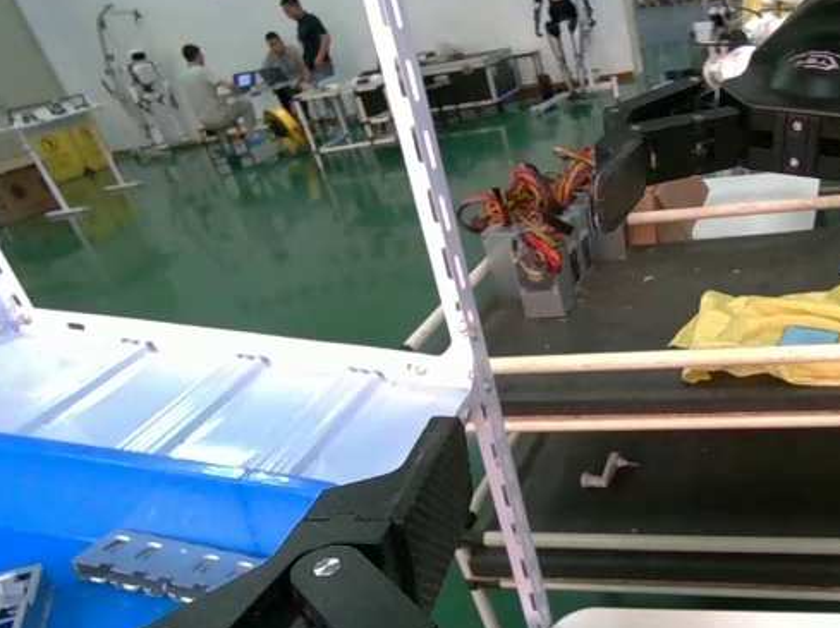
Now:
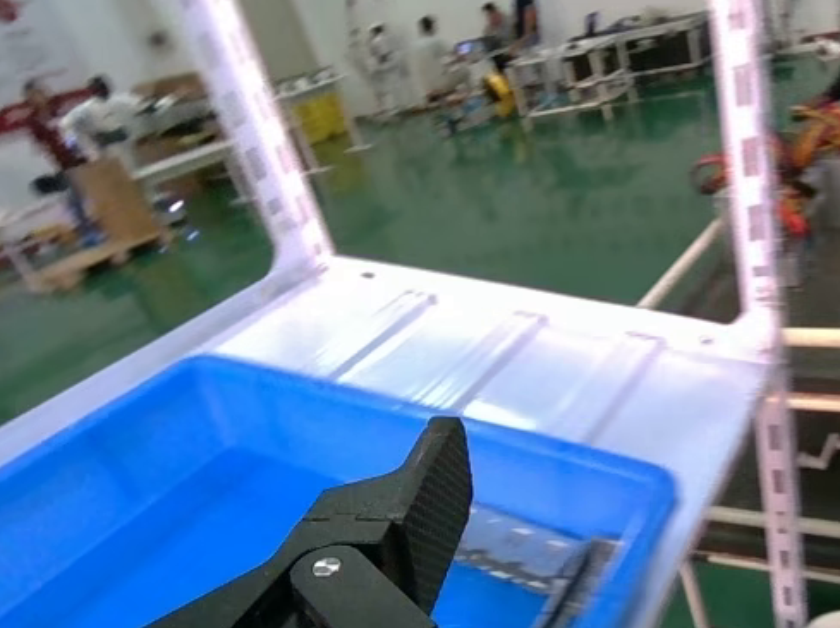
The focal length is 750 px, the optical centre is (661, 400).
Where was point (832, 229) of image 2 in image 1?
[598, 261]
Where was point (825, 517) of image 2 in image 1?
[606, 531]
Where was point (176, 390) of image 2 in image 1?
out of view
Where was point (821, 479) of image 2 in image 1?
[603, 496]
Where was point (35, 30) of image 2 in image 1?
out of view
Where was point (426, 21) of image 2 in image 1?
[189, 50]
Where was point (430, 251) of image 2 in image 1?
[212, 295]
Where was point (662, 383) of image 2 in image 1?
[377, 413]
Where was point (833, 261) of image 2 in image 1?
[598, 291]
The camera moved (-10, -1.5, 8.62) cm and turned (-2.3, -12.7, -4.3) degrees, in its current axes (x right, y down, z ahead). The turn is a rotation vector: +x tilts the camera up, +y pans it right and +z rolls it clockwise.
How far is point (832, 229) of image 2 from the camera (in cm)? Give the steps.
In image 1: (598, 261)
Lens distortion: small
Corrected for the turn = (598, 261) rotated by (2.3, 12.7, 4.3) degrees = (777, 230)
Disparity in x = 777 - 832 = -55 px
Pixels from centre = 777 - 661 = 116 px
Depth = (focal length · move right - pixels from centre · move ahead) / disparity = (750 · (-10) - 116 · 8.62) / (-55) = (-7500 - 999.92) / (-55) = -8499.92 / (-55) = 154.5 cm
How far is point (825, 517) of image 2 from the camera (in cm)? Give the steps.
In image 1: (606, 531)
Lens distortion: small
Corrected for the turn = (606, 531) rotated by (2.3, 12.7, 4.3) degrees = (764, 503)
Disparity in x = 764 - 825 = -61 px
Pixels from centre = 764 - 661 = 103 px
Depth = (focal length · move right - pixels from centre · move ahead) / disparity = (750 · (-10) - 103 · 8.62) / (-61) = (-7500 - 887.86) / (-61) = -8387.86 / (-61) = 137.5 cm
